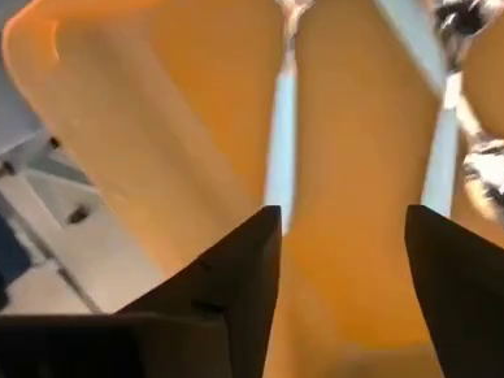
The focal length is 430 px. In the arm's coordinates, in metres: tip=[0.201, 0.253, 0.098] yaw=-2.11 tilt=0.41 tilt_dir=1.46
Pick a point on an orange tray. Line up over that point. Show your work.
Orange tray: pixel (160, 94)
Going straight down, the gripper lands at: (420, 99)
Offset right in the picture ≈ -0.123 m
Offset up in the picture ≈ -0.006 m
Picture right, in the arm's axes = (cos(yaw), sin(yaw)) = (cos(-2.11), sin(-2.11)) = (-0.513, -0.858)
Picture up, in the arm's axes = (-sin(yaw), cos(yaw)) = (0.858, -0.513)
Move = offset right × picture right + offset up × picture up = -0.123 × (-0.513, -0.858) + (-0.006) × (0.858, -0.513) = (0.058, 0.109) m
Target = tip + move = (0.201, 0.253) + (0.058, 0.109) = (0.259, 0.362) m
Distance to move = √(0.058² + 0.109²) = 0.123 m
Lined up before the move (within 0.02 m)? 0.123 ≥ 0.02, so no
